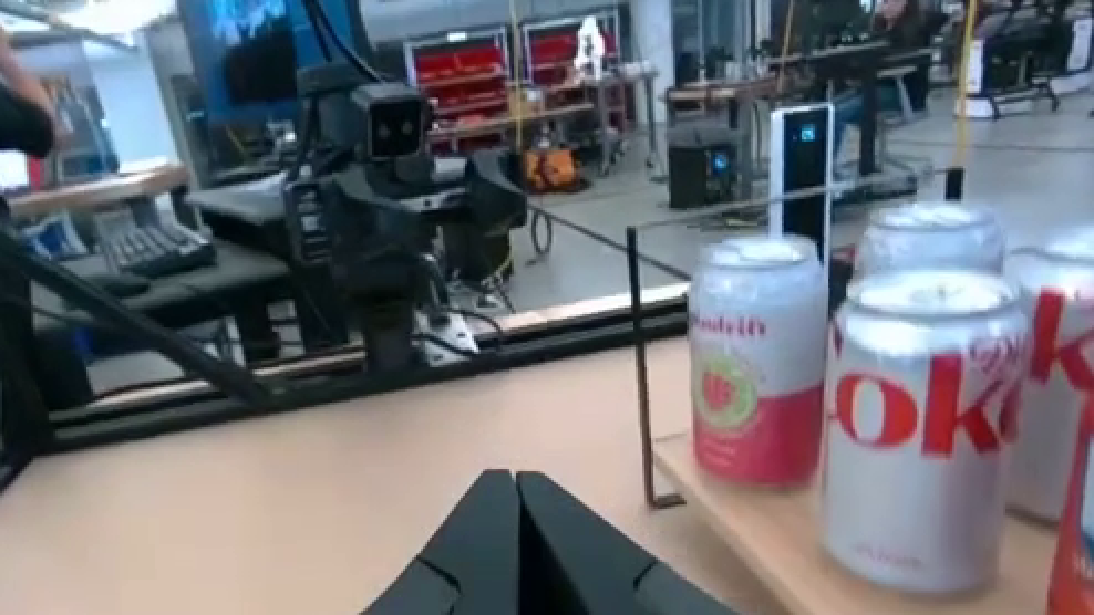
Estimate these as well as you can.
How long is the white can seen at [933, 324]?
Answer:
I'd say 0.128 meters.
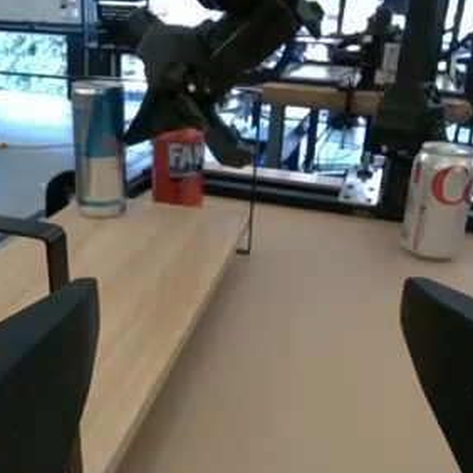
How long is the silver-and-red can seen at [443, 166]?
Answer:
I'd say 0.126 meters.
